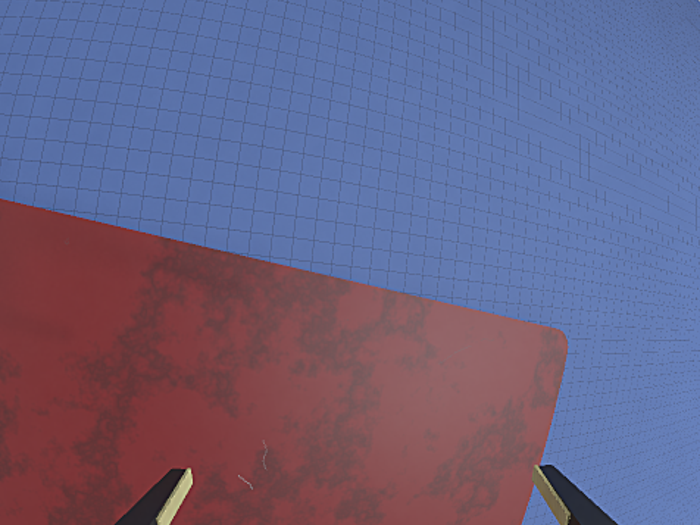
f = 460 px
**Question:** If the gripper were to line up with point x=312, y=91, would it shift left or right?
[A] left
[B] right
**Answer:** [A]

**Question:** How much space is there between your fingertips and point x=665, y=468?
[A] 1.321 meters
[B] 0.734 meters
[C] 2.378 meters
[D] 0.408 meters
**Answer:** [D]

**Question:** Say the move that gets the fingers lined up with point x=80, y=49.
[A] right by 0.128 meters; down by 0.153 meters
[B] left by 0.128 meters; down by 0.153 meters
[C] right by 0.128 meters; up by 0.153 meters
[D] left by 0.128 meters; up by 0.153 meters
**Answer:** [D]

